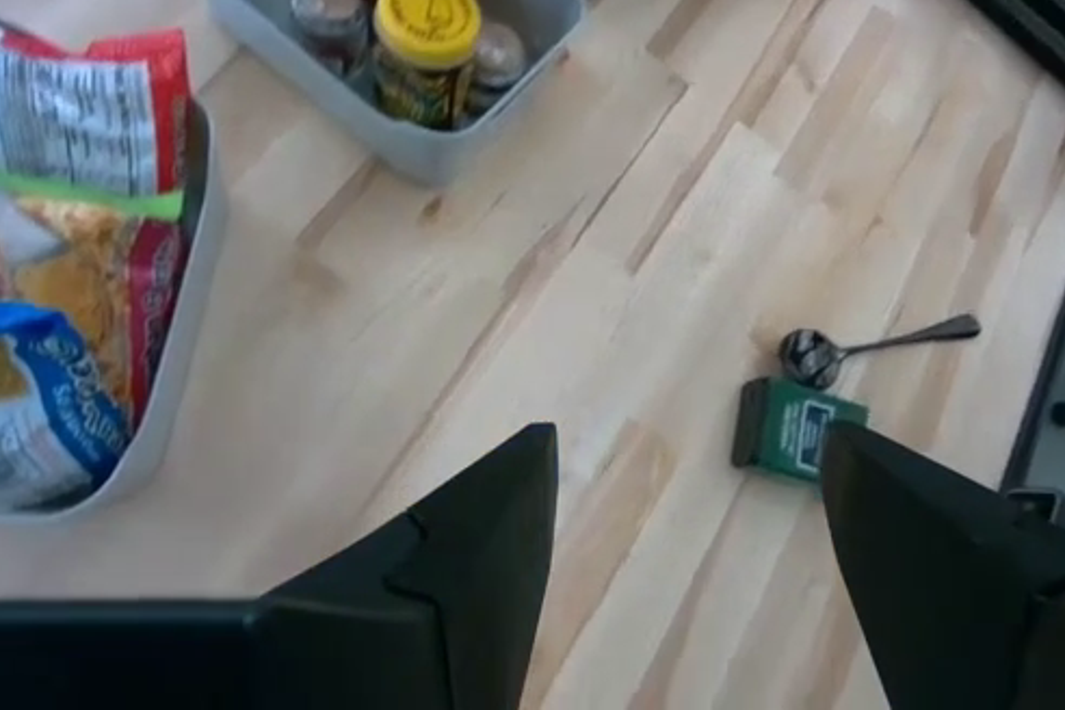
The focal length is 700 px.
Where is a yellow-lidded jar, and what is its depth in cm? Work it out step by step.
Pixel: (429, 20)
Edges: (377, 38), (473, 57)
Size in the image = √((473 − 377)² + (57 − 38)²) = 98 px
Actual size ≈ 4.5 cm
Distance = focal length × actual size / size in the image = 700 × 4.5 / 98 = 32.1 cm
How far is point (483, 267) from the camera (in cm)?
43.1
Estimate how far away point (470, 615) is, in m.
0.065
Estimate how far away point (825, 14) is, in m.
0.582
